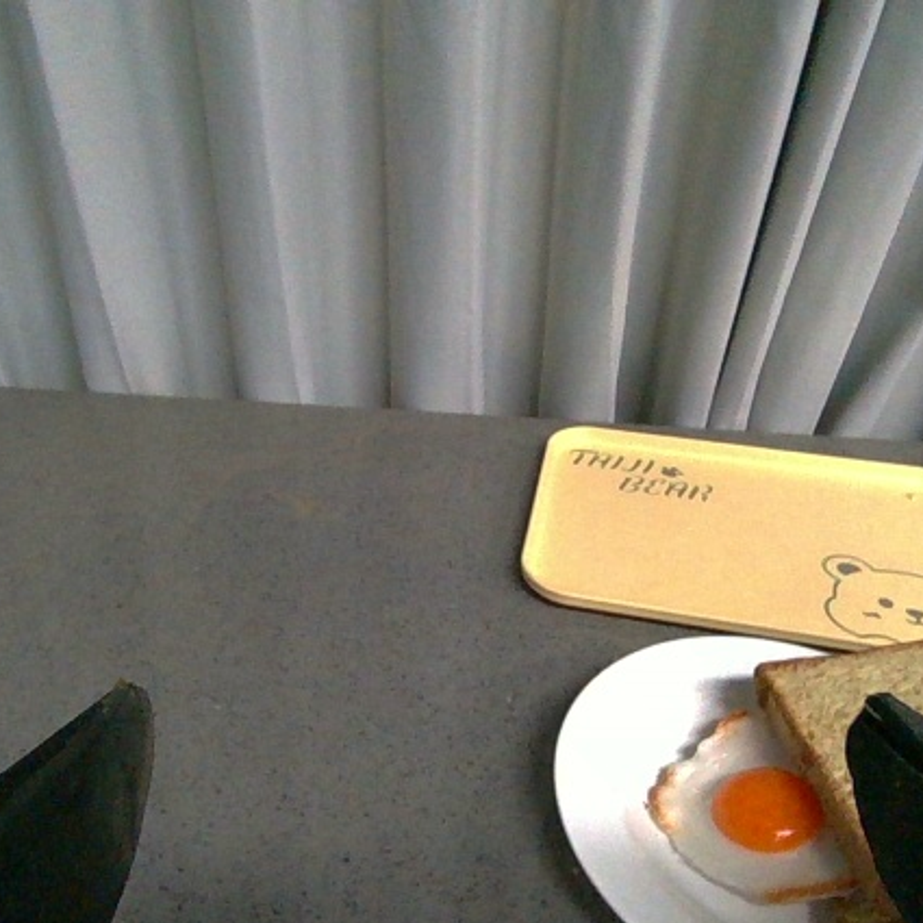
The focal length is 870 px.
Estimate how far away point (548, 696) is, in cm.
45.1
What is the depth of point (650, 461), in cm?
67.0
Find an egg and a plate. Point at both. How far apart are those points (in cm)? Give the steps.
Egg: at (732, 804), depth ≈ 36.6 cm
Plate: at (646, 711), depth ≈ 41.8 cm
Gap in the image plane ≈ 3.8 cm
Depth gap = 41.8 − 36.6 = 5.2 cm
Straight-line distance = √(gap in the image plane² + depth gap²) = √(3.8² + 5.2²) = 6.4 cm
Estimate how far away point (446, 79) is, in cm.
58.3
